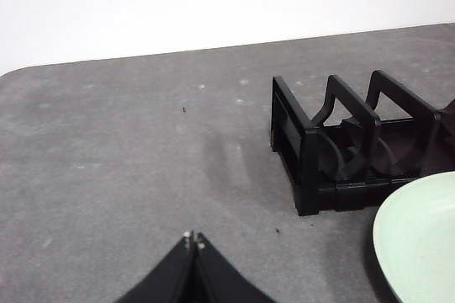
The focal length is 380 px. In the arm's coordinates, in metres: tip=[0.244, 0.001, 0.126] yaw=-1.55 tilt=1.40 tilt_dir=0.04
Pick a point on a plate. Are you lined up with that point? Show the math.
Plate: at (415, 229)
Where the gripper would land, going straight down: below the image
Gap right in the image ≈ 0.157 m
Gap up in the image ≈ 0.137 m
Image right, in the arm's axes = (cos(yaw), sin(yaw)) = (cos(-1.55), sin(-1.55)) = (0.021, -1.000)
Image up, in the arm's axes = (-sin(yaw), cos(yaw)) = (1.000, 0.021)
Move = gap right × image right + gap up × image up = 0.157 × (0.021, -1.000) + 0.137 × (1.000, 0.021) = (0.140, -0.154) m
New position = tip + move = (0.244, 0.001) + (0.140, -0.154) = (0.384, -0.153) m
Length of the move = √(0.140² + (-0.154)²) = 0.208 m
Lined up (within 0.02 m)? 0.208 ≥ 0.02, so no
